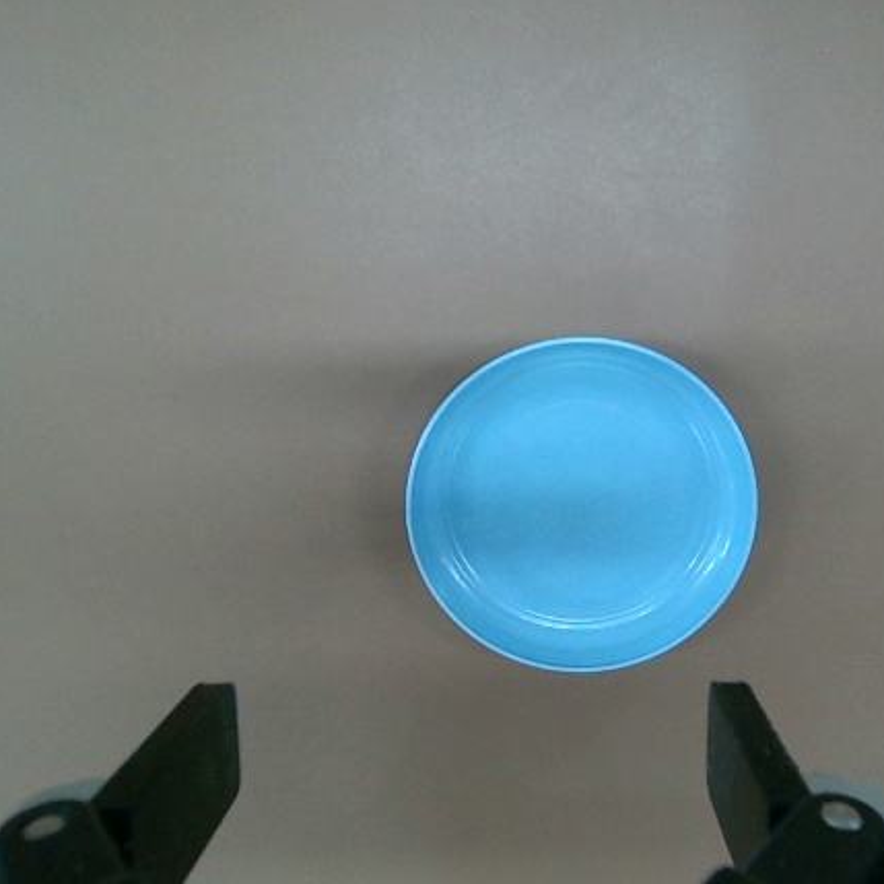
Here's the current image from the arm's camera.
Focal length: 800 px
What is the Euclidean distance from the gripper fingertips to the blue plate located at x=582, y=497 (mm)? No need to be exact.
308
